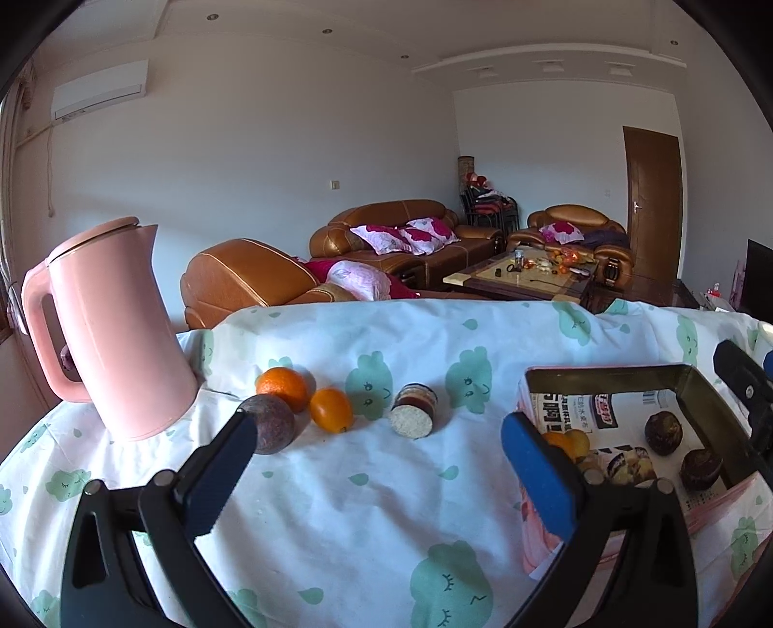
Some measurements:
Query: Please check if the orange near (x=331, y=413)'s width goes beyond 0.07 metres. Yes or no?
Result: no
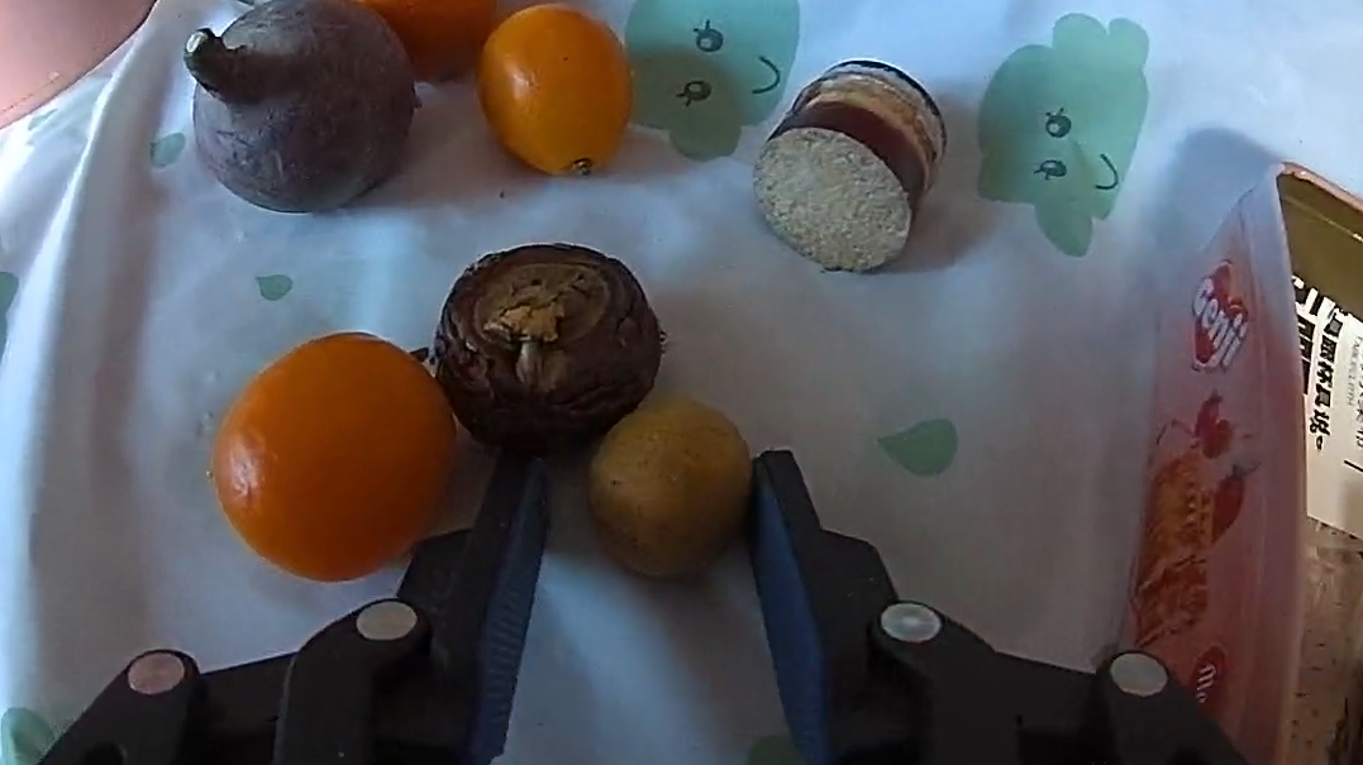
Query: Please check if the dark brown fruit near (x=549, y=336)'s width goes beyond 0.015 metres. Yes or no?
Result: yes
